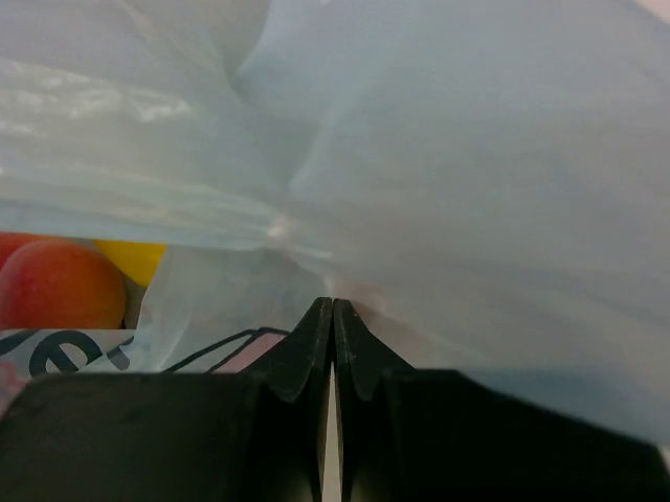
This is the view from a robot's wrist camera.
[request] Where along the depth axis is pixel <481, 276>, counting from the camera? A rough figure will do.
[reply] approximately 8 inches
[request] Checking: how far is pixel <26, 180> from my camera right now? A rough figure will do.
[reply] approximately 10 inches
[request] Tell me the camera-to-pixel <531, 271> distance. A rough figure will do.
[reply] approximately 8 inches
